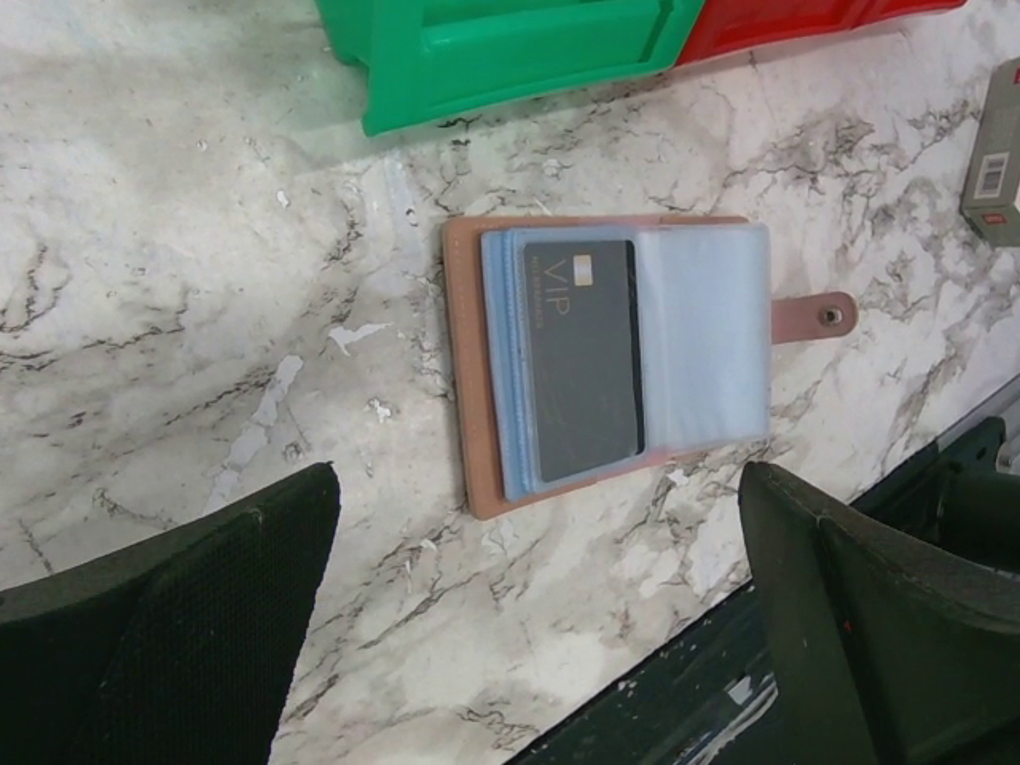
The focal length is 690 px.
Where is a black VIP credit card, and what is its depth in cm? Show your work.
Location: (582, 271)
Edge pixels: (577, 243), (593, 467)
Apparent span = sqrt((593 - 577)^2 + (467 - 243)^2) = 225 px
Physical span ≈ 8.5 cm
Depth = focal length * physical span / apparent span = 690 * 8.5 / 225 = 26.1 cm
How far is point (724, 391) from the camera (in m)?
0.295
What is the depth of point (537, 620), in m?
0.271
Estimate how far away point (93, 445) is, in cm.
17.7
